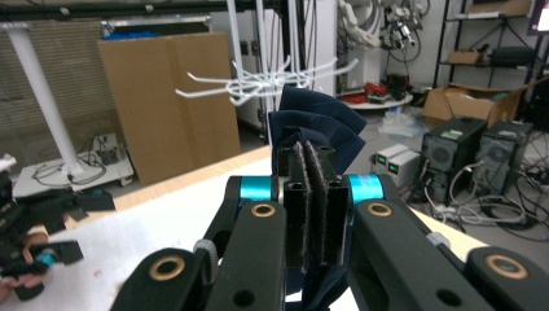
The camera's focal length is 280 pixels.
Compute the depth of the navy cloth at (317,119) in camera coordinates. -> 14.4 cm
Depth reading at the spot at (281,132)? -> 14.2 cm
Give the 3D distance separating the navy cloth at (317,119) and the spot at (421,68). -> 350.2 cm
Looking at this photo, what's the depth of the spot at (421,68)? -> 310.6 cm
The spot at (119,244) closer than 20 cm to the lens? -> no
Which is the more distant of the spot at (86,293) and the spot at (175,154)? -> the spot at (175,154)
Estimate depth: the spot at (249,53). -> 221.3 cm
